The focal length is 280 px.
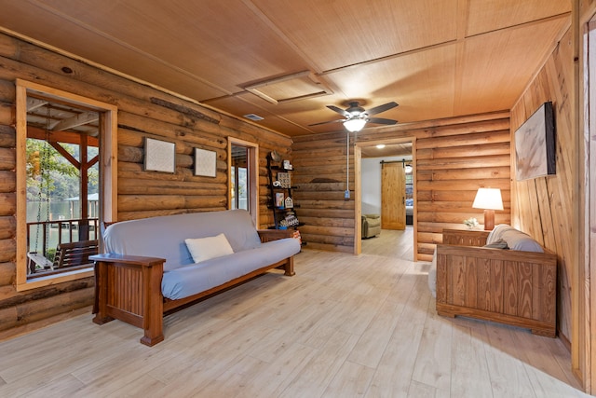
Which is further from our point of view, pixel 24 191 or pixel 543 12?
pixel 24 191

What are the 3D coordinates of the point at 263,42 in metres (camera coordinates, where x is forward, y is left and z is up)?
(2.38, 0.30, 1.34)

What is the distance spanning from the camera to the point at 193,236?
316cm

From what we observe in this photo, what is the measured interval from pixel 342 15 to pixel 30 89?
8.81ft

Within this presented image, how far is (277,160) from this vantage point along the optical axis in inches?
219

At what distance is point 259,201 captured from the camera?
17.1 ft

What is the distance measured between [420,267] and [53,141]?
5587mm

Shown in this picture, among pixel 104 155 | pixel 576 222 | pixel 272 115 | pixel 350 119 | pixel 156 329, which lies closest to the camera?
pixel 576 222

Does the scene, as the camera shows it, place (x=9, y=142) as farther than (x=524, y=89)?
No

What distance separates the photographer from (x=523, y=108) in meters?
3.43

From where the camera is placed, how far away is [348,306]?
289cm

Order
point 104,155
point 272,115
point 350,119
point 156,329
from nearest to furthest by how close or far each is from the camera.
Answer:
point 156,329
point 104,155
point 350,119
point 272,115

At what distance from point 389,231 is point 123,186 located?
299 inches

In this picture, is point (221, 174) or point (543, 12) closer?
point (543, 12)

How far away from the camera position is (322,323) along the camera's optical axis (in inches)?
98.3

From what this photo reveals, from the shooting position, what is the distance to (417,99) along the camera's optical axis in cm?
376

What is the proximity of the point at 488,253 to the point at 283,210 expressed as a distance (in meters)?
3.79

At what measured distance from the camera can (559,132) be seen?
7.49ft

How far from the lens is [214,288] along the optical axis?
8.80 feet

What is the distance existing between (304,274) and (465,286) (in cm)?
209

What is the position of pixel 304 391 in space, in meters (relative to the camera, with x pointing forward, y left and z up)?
(1.64, -0.04, -1.13)

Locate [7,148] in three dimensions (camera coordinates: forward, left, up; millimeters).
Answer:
(2295, 2389, 414)

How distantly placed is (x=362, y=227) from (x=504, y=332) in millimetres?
4994
